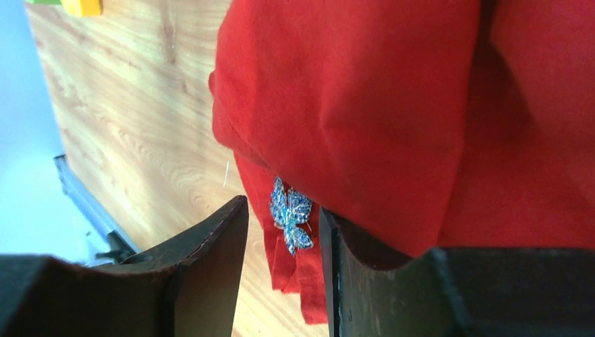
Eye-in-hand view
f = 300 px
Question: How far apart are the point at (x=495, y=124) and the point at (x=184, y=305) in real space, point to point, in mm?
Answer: 95

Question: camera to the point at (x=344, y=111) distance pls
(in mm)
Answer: 88

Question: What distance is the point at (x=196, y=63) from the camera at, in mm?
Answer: 189

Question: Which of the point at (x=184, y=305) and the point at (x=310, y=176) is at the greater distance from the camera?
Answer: point at (x=310, y=176)

